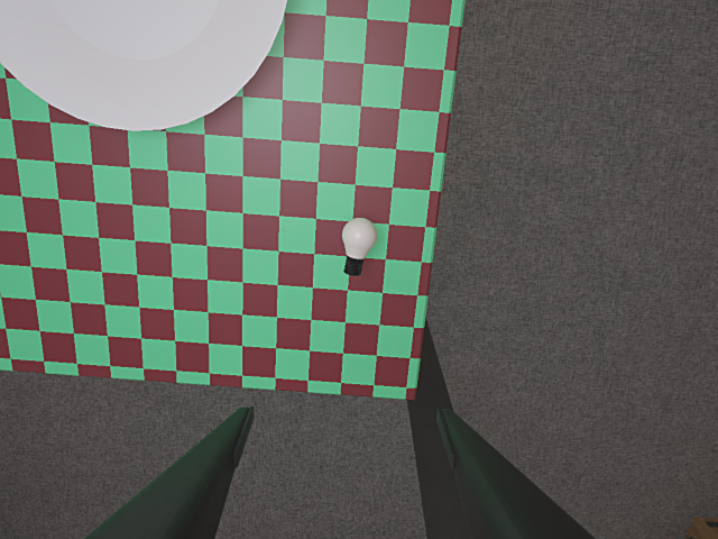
**I'm trying to figure out how much farther back the surface at x=562, y=321 is than the bulb at x=358, y=244. Any idea in inches? A rough figure will do.**
41 inches.

**I'm trying to figure out how much farther back the surface at x=603, y=61 is than the surface at x=331, y=20. Any idea in inches? A rough figure will do.**
34 inches.

**I'm trying to figure out how much farther back the surface at x=683, y=227 is than the surface at x=415, y=69. Any idea in inches? A rough figure will do.**
38 inches.

**I'm trying to figure out how much farther back the surface at x=205, y=404 is than the surface at x=431, y=486. Any idea in inches? A rough figure will do.**
29 inches.

**What is the true 3D distance from the bulb at x=358, y=244 to the surface at x=415, y=69 in inches? A rough figure will do.**
5 inches.

**Calculate the distance from the surface at x=205, y=404 to the surface at x=683, y=227. Report lengths in inches. A rough figure will do.**
57 inches.

